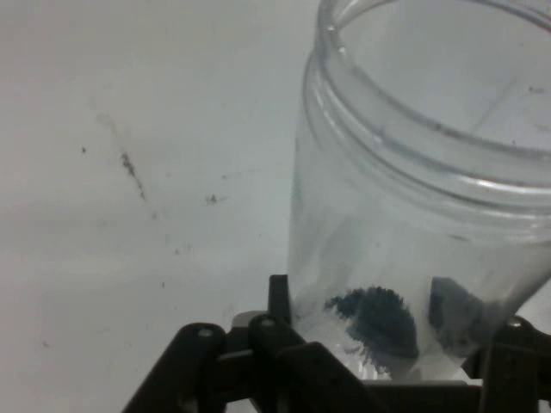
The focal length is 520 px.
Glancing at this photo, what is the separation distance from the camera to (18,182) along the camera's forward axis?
1.099 feet

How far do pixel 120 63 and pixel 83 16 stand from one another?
63 millimetres

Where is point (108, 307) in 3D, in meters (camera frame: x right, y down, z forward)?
(-0.094, 0.057, 0.294)

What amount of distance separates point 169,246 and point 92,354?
0.074 metres

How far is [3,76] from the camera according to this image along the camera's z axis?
383 millimetres

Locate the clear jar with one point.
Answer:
(421, 198)

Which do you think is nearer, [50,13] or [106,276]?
[106,276]

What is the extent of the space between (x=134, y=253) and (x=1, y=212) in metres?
0.088

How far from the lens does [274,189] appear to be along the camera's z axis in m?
0.341

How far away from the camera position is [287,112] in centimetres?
37.7

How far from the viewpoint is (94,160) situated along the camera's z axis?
34.7 cm

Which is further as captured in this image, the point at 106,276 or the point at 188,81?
the point at 188,81

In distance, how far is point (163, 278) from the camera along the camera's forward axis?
0.305m

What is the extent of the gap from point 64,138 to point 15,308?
0.122 metres

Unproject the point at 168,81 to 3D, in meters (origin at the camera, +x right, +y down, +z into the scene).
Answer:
(-0.080, -0.093, 0.389)

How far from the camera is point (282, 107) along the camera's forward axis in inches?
14.97

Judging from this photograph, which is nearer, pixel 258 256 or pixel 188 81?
pixel 258 256

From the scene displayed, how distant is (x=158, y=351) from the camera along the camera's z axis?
0.925 feet
